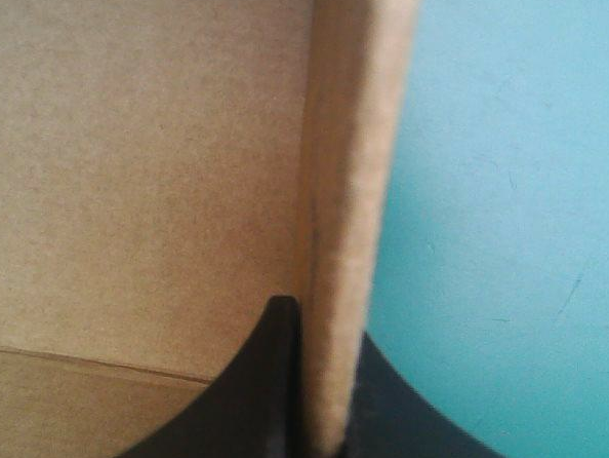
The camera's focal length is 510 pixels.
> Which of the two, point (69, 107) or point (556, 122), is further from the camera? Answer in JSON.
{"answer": "point (556, 122)"}
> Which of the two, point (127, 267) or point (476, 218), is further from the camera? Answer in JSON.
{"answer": "point (476, 218)"}
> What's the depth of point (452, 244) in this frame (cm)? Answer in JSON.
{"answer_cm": 24.2}
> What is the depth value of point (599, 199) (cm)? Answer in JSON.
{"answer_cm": 23.1}
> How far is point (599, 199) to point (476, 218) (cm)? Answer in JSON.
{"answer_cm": 5.3}
